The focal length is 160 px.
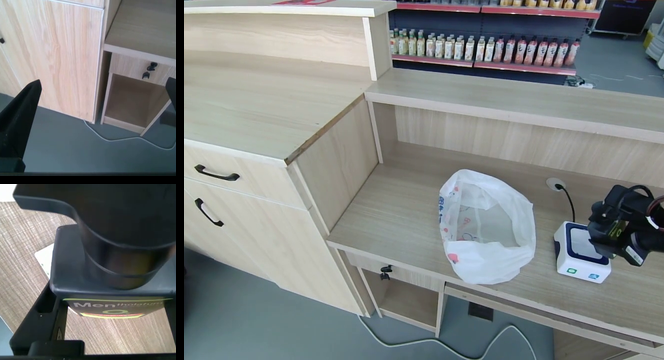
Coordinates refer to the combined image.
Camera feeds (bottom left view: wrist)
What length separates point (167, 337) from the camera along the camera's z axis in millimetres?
337

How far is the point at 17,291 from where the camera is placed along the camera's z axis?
0.749 feet

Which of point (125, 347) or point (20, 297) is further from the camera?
point (125, 347)

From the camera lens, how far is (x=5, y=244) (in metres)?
0.216

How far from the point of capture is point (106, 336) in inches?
11.35

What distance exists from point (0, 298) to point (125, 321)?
0.689 feet

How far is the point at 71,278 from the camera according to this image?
78mm

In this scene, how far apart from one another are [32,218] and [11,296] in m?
0.111

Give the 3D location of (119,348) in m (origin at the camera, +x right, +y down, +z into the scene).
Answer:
(0.059, 0.145, 0.300)

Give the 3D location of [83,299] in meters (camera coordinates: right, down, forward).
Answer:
(-0.002, 0.014, 0.084)

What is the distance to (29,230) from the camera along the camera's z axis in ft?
0.738

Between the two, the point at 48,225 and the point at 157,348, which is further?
the point at 157,348

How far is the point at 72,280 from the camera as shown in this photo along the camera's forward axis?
78 mm

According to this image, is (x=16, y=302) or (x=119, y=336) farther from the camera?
(x=119, y=336)

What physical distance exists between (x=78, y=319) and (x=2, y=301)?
4.57 inches

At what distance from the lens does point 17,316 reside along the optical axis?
232 mm

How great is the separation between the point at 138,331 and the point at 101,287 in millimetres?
275

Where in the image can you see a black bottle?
[120,247]
